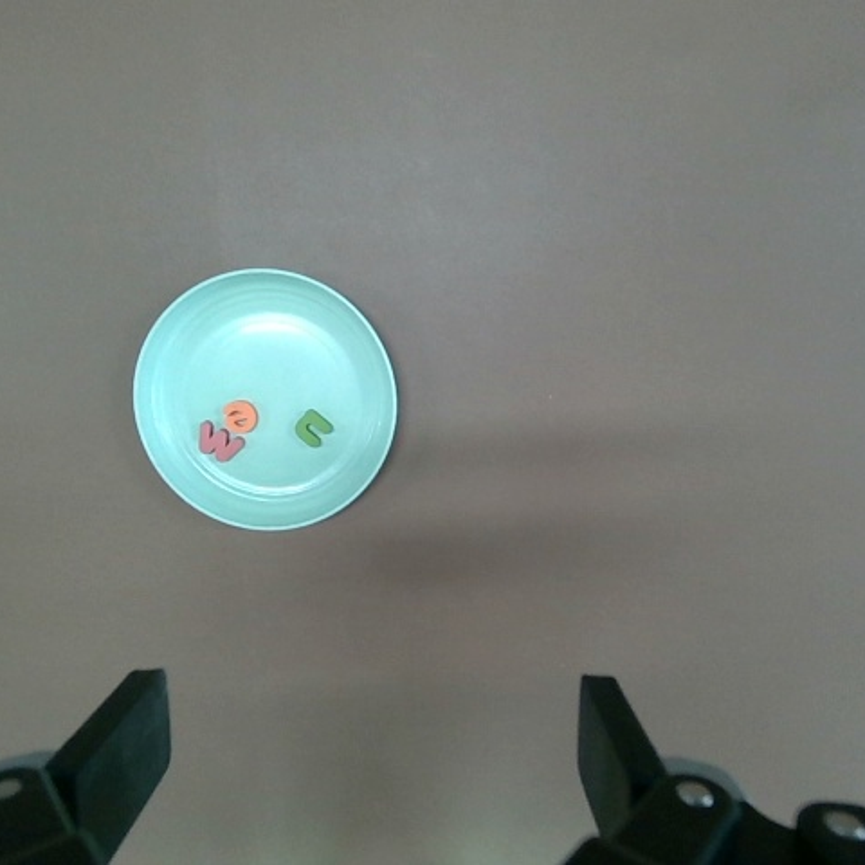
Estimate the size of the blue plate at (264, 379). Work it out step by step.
True span ≈ 19.8 cm
Opposite edges: (134, 399), (395, 399)
Span in the image = 395 - 134 = 261 px
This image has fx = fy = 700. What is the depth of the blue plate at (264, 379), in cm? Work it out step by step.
Depth = focal length × true span / span in the image = 700 × 19.8 / 261 = 53.1 cm
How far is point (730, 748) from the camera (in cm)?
59.5
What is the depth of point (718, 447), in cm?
55.1
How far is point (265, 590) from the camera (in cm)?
57.7
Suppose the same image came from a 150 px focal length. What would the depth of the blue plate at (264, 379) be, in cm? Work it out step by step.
Depth = focal length × true span / span in the image = 150 × 19.8 / 261 = 11.4 cm
